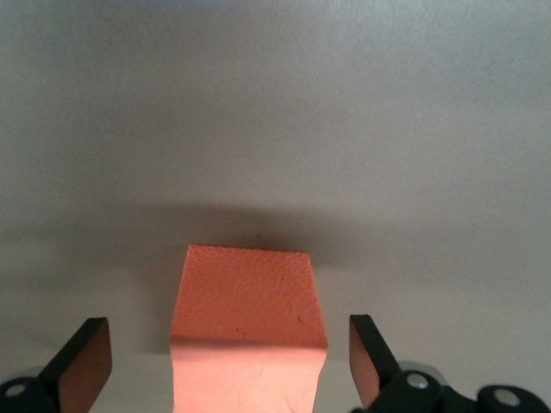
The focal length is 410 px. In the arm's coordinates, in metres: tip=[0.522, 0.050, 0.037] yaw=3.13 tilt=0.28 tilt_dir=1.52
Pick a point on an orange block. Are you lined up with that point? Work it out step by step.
Orange block: pixel (249, 340)
Where the gripper would land: (230, 324)
Gap right in the picture: about 0.008 m
Gap up in the picture: about 0.011 m, after correcting for the viewing angle (in raw pixels, the point is below the landing spot)
Picture right, in the arm's axes = (cos(yaw), sin(yaw)) = (cos(3.13), sin(3.13)) = (-1.000, 0.012)
Picture up, in the arm's axes = (-sin(yaw), cos(yaw)) = (-0.012, -1.000)
Move = gap right * picture right + gap up * picture up = 0.008 * (-1.000, 0.012) + 0.011 * (-0.012, -1.000) = (-0.008, -0.011) m
Target = tip + move = (0.522, 0.050) + (-0.008, -0.011) = (0.514, 0.039) m
Length of the move = sqrt((-0.008)^2 + (-0.011)^2) = 0.014 m
Lined up (within 0.02 m)? 0.014 < 0.02, so yes
